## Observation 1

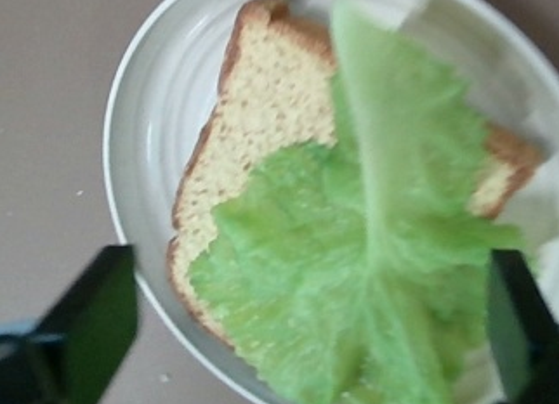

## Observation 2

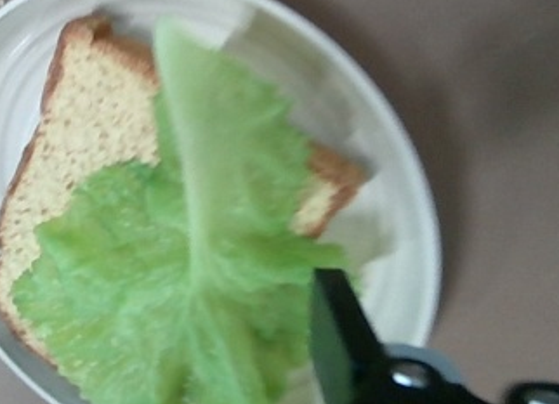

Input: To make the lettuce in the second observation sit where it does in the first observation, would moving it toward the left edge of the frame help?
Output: No
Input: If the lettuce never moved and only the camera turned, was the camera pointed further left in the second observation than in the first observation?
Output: No
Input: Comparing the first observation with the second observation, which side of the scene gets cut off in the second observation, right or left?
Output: Left
